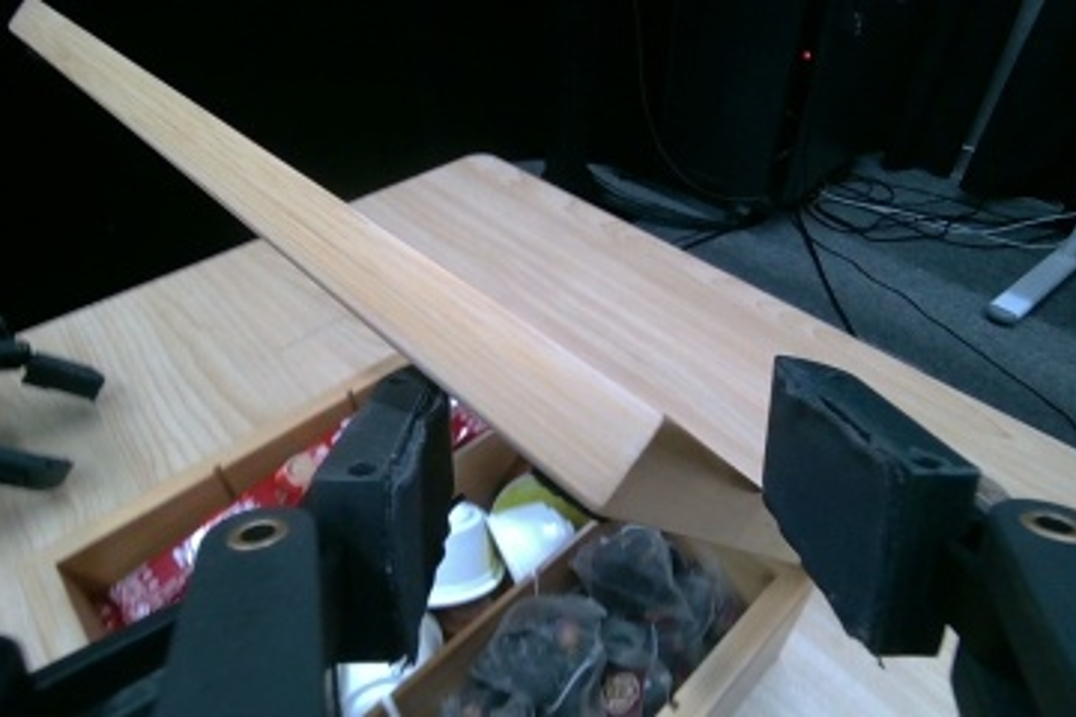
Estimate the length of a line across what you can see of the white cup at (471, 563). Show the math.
Physical size ≈ 3.6 cm
Opposite edges: (462, 603), (483, 516)
Apparent size = √((483 - 462)² + (603 - 516)²) = 89 px
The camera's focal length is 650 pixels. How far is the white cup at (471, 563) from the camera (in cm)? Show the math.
Depth = focal length · physical size / apparent size = 650 · 3.6 / 89 = 26.3 cm
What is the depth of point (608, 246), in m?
0.560
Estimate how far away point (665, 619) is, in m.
0.255
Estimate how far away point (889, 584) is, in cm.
7.1
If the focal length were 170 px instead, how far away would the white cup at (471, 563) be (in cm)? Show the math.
Depth = focal length · physical size / apparent size = 170 · 3.6 / 89 = 6.9 cm
